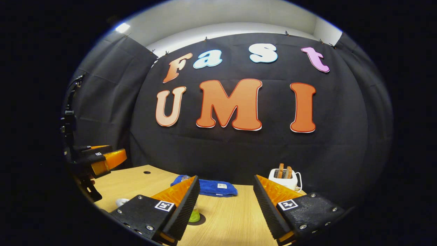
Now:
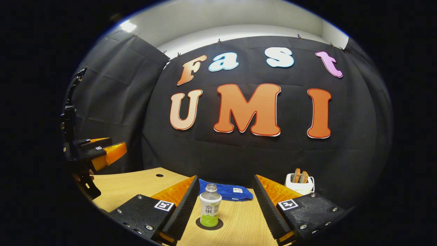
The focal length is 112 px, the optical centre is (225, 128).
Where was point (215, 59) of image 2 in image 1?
[200, 56]
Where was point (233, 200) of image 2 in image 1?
[217, 195]
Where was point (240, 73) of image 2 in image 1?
[223, 69]
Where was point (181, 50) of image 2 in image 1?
[169, 49]
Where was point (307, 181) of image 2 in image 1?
[291, 176]
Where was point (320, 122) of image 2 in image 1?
[303, 116]
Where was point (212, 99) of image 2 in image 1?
[195, 96]
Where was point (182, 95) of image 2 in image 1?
[167, 92]
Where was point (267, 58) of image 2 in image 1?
[251, 54]
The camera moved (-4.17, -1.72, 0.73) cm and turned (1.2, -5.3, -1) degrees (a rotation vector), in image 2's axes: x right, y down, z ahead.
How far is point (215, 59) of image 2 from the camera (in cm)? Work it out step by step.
Same point in image 1: (200, 56)
Lens distortion: too large to triangulate
Depth ≈ 70.5 cm
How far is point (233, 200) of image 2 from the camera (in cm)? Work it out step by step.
Same point in image 1: (217, 195)
Lens distortion: too large to triangulate
Depth ≈ 44.8 cm
